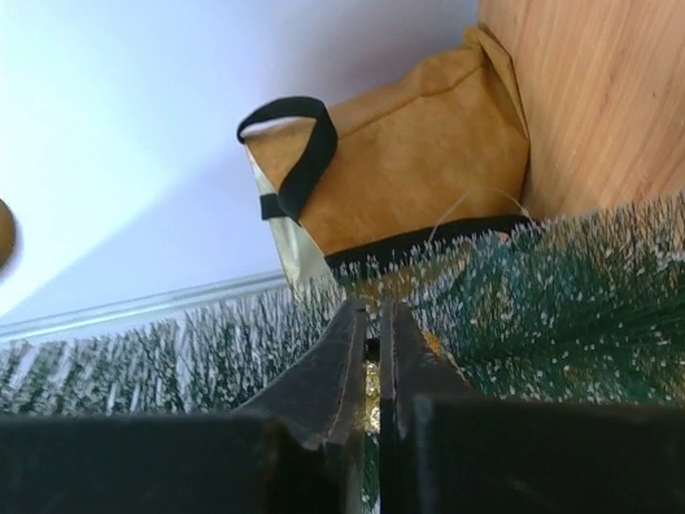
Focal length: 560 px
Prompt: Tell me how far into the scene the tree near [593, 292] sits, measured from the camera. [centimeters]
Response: Its depth is about 20.8 cm.

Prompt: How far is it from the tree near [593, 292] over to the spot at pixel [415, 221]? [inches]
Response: Best guess: 12.8 in.

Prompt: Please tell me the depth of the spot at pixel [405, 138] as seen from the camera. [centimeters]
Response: It's 55.5 cm away.

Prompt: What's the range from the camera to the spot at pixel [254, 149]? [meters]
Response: The depth is 0.610 m.

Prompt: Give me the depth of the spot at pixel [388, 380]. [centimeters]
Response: The spot at pixel [388, 380] sits about 9.2 cm away.

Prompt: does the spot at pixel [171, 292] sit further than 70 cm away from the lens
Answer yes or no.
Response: Yes

